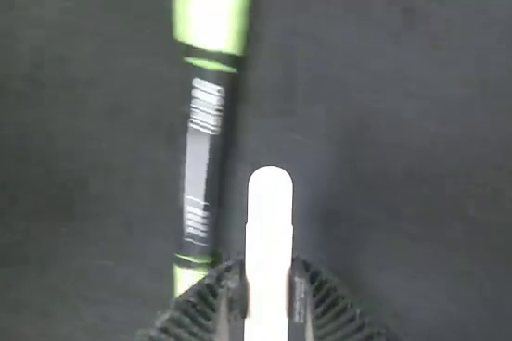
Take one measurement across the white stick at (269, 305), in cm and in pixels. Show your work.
Physical size ≈ 1.2 cm
Edges: (247, 305), (287, 305)
Apparent size = 287 - 247 = 40 px
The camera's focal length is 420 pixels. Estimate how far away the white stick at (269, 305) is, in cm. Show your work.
Distance from the camera = focal length · physical size / apparent size = 420 · 1.2 / 40 = 12.6 cm
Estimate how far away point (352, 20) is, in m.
0.136
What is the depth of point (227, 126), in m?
0.147
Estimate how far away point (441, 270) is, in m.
0.163
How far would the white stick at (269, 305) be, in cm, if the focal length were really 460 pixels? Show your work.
Distance from the camera = focal length · physical size / apparent size = 460 · 1.2 / 40 = 13.8 cm
